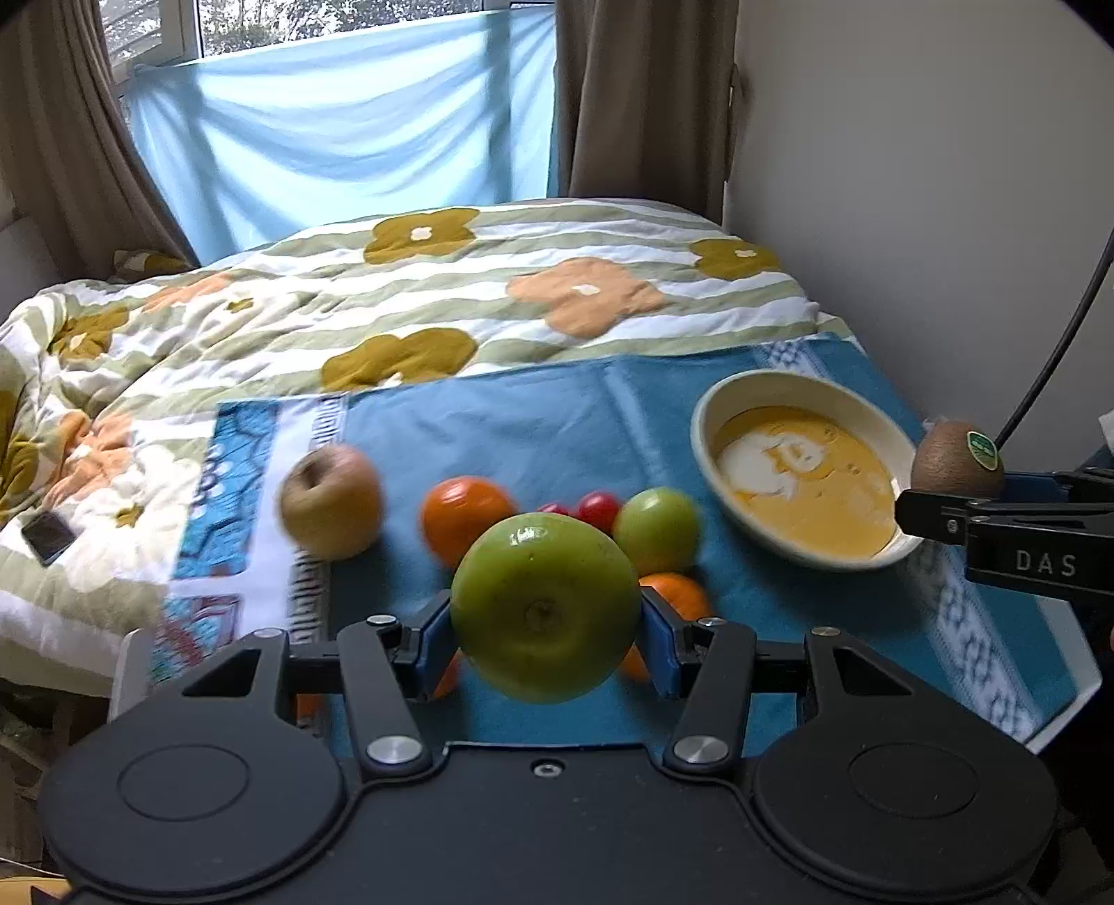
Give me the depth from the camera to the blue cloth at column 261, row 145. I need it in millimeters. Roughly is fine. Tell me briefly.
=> Approximately 1138 mm.
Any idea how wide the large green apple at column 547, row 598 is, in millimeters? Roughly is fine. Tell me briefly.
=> roughly 47 mm
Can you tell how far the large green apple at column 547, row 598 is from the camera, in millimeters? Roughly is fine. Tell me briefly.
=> I'd estimate 118 mm.
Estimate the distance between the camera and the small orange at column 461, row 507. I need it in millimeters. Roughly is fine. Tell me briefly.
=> It's about 295 mm away.
